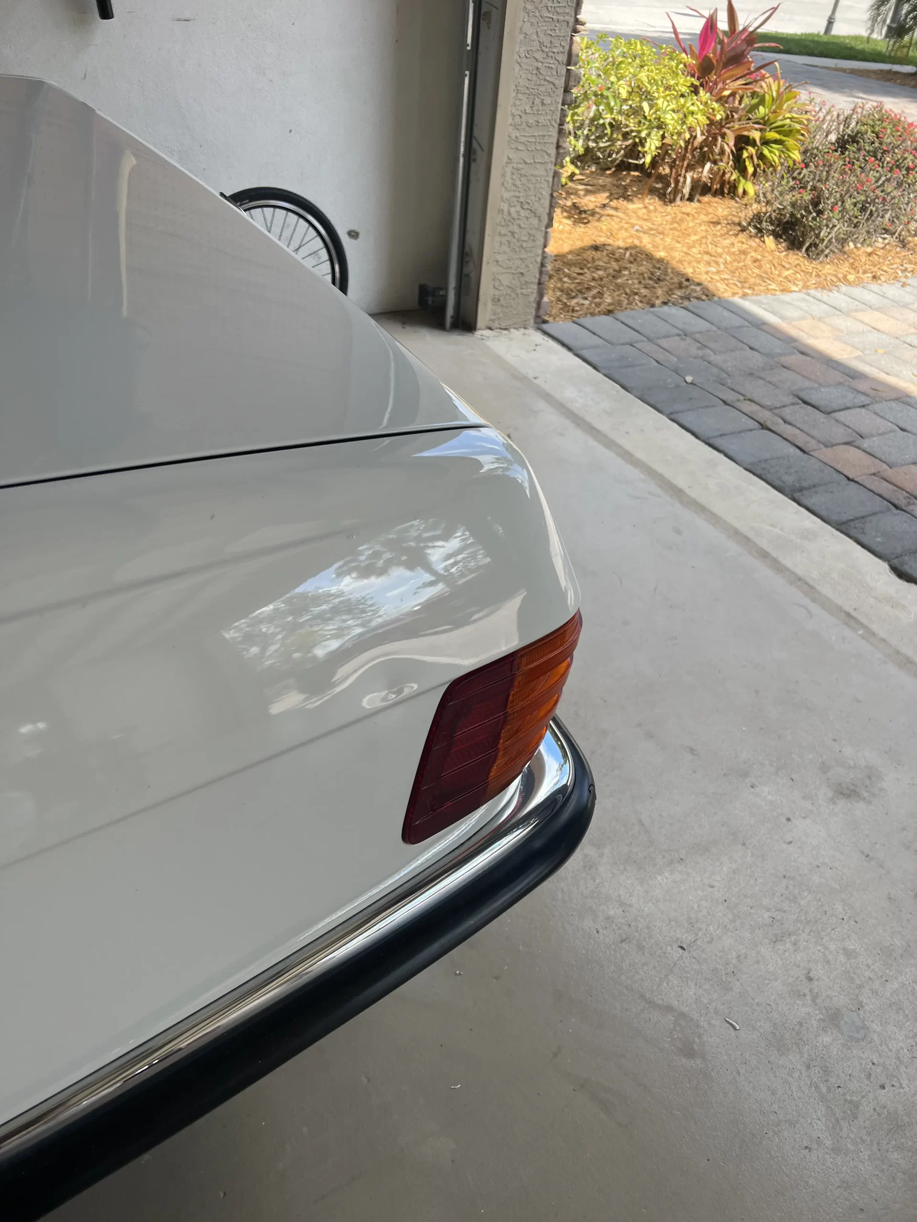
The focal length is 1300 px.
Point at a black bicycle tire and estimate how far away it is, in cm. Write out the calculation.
Pixel: (309, 212)
Endpoints: (245, 187), (348, 269)
Size in the image = √((348 - 245)² + (269 - 187)²) = 132 px
True size ≈ 48.4 cm
Distance from the camera = focal length × true size / size in the image = 1300 × 48.4 / 132 = 476.7 cm
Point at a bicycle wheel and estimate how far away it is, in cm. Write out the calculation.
Pixel: (297, 229)
Endpoints: (246, 187), (347, 276)
Size in the image = √((347 - 246)² + (276 - 187)²) = 135 px
True size ≈ 51.7 cm
Distance from the camera = focal length × true size / size in the image = 1300 × 51.7 / 135 = 497.9 cm
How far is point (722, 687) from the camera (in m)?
3.80
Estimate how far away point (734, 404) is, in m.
5.21
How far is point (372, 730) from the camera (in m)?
2.30
